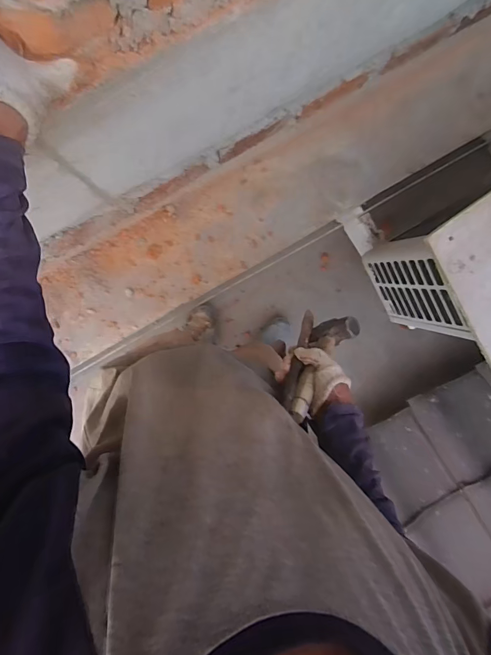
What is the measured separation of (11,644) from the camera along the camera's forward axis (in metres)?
0.159

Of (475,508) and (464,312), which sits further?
(475,508)

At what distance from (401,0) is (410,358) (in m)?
1.202

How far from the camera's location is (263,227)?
1107 millimetres

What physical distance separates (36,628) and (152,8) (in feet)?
1.585

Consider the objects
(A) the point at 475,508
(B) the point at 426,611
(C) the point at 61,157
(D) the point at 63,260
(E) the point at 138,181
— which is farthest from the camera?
(A) the point at 475,508

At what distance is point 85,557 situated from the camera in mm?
198

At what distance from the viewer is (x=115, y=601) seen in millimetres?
176

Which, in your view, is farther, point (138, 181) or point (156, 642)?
point (138, 181)

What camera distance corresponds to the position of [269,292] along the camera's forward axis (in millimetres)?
1464

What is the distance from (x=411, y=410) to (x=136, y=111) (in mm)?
1210

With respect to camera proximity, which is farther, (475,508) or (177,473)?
(475,508)

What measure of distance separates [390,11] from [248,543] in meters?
0.823

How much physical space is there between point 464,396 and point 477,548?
0.443 m

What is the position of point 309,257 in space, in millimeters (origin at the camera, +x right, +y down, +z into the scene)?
(241, -263, 1446)

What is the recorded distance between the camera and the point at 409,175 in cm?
117.0

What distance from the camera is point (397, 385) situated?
1.560 m

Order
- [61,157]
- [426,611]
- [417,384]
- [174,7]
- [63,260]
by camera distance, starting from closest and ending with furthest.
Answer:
[426,611], [174,7], [61,157], [63,260], [417,384]

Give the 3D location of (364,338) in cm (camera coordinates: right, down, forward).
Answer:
(45.5, 4.3, 146.9)

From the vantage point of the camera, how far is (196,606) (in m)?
0.184

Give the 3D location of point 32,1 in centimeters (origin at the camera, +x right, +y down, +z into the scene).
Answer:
(-16.8, -25.6, 30.2)

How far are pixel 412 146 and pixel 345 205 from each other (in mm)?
258

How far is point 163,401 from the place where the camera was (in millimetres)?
388
